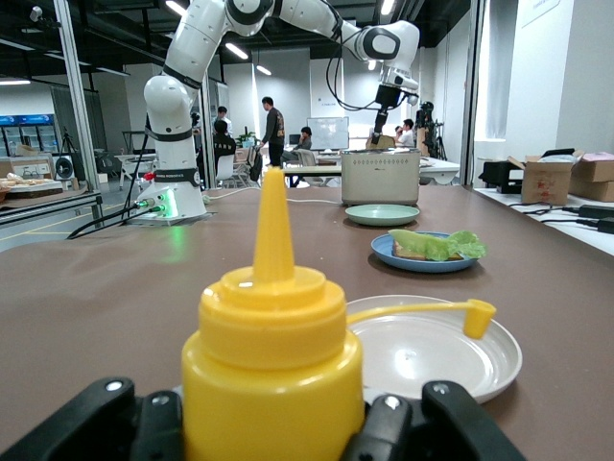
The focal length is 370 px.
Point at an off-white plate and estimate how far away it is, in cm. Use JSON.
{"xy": [416, 348], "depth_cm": 38.8}
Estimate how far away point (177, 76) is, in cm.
100.2
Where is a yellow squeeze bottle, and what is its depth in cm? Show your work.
Position in the image: (271, 364)
Opposite edges: (200, 314), (344, 314)
Size in the image = 344 - 200 = 144 px
Actual size ≈ 3.6 cm
Depth = focal length * actual size / size in the image = 370 * 3.6 / 144 = 9.2 cm
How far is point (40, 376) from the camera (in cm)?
36.9
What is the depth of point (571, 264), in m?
0.64
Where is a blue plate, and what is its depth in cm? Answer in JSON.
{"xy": [382, 244], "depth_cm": 71.8}
